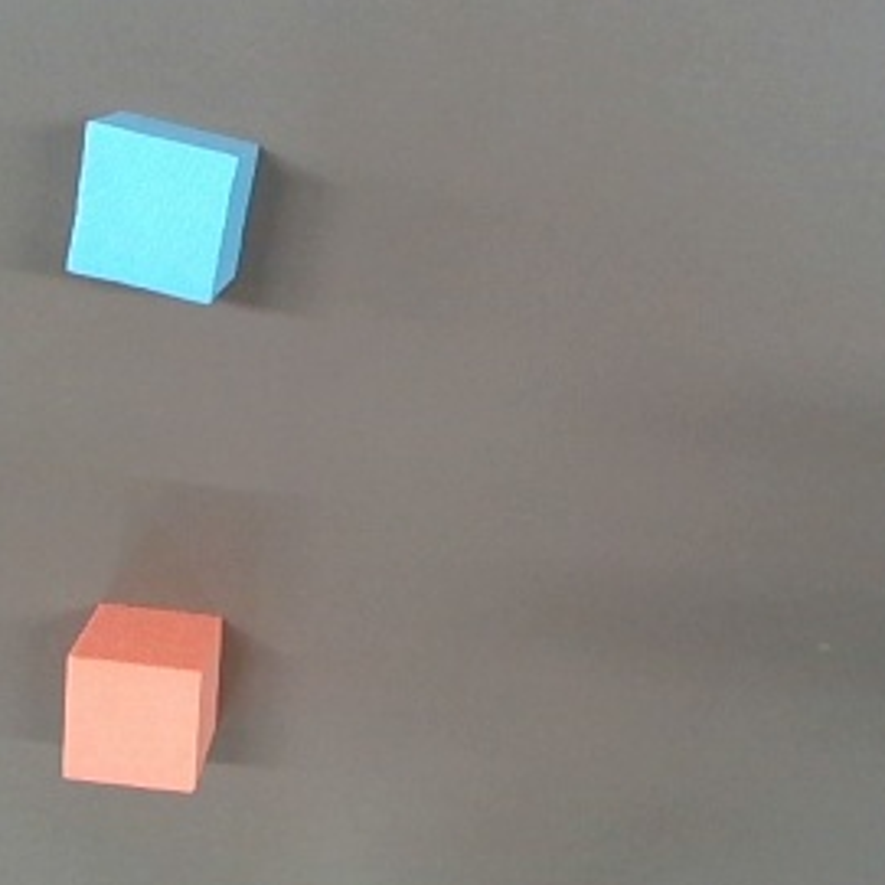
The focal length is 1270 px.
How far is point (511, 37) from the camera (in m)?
0.527
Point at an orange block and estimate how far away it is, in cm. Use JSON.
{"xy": [145, 667], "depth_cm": 56.0}
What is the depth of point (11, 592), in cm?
60.7
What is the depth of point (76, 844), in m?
0.652
